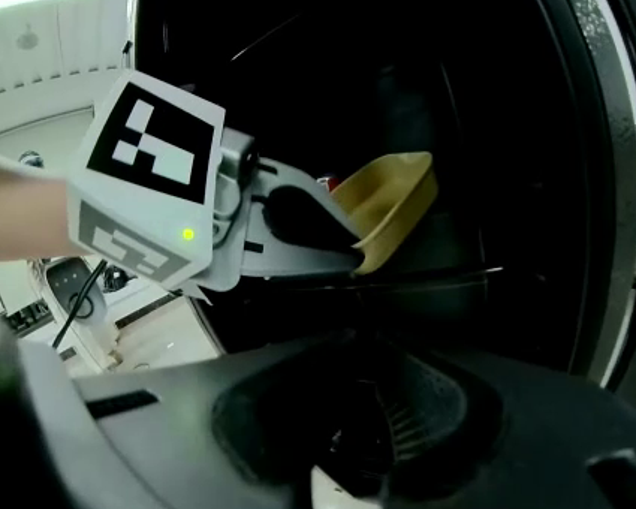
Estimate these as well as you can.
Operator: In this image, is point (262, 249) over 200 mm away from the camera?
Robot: Nope.
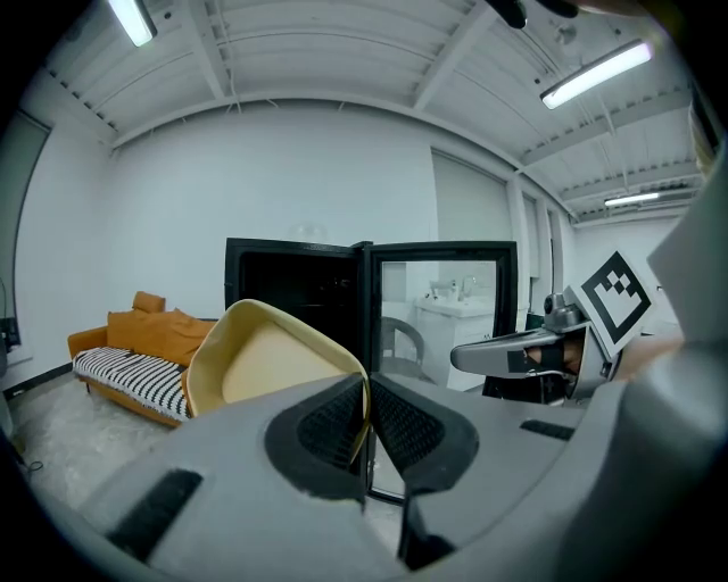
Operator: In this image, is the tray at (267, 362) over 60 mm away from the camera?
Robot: Yep.
